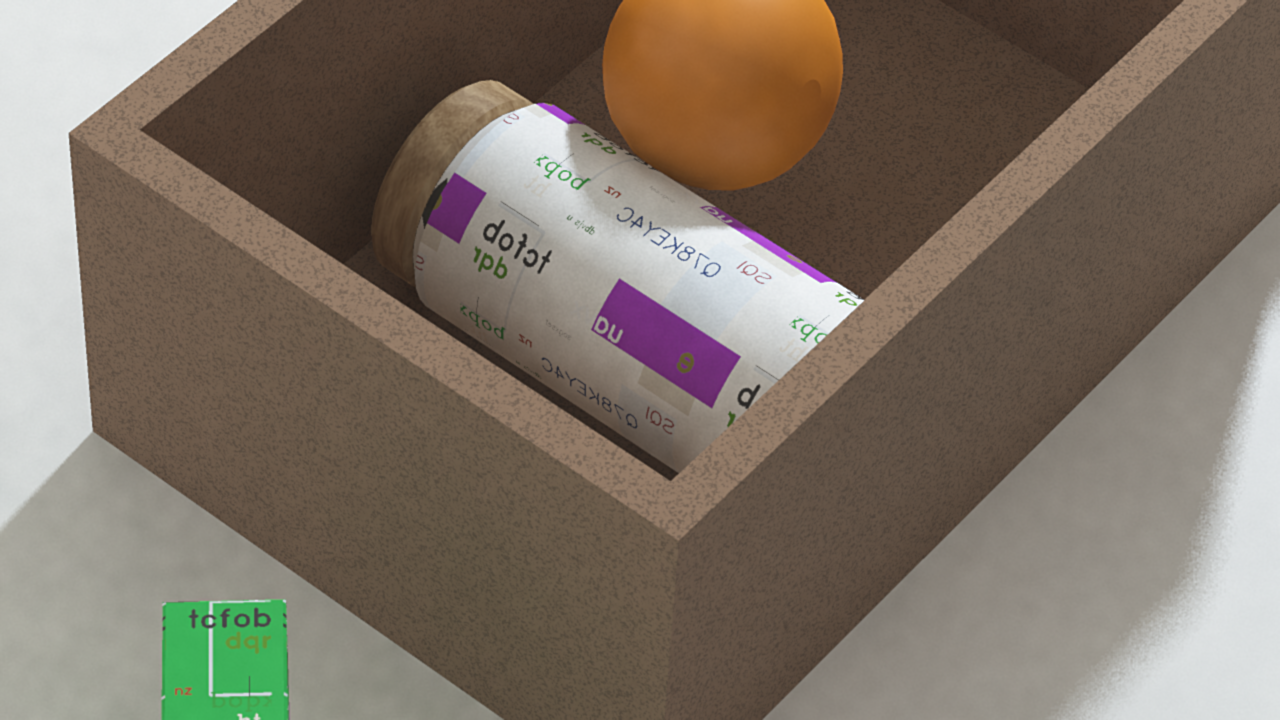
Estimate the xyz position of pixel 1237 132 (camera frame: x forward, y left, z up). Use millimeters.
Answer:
(1233, -166, 63)

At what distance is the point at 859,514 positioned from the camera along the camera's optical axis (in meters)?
1.15

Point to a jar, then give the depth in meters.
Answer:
(596, 270), 1.185 meters

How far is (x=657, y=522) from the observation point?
1.06 m

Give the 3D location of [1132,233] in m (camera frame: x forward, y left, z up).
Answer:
(1.206, -0.134, 0.034)

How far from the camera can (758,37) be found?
1193 mm

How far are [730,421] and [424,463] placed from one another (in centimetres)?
9.5

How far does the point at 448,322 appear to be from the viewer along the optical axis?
4.104ft

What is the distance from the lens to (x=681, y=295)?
1176 millimetres

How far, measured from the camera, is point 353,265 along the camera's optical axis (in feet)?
4.14

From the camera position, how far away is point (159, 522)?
3.952ft

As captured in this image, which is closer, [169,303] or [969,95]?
[169,303]

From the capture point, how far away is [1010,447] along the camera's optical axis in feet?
3.99

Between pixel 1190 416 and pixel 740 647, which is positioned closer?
pixel 740 647

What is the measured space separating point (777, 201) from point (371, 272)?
0.12 meters

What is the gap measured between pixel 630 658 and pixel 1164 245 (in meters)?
0.22

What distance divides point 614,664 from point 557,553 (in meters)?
0.04

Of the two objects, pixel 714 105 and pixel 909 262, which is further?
pixel 714 105
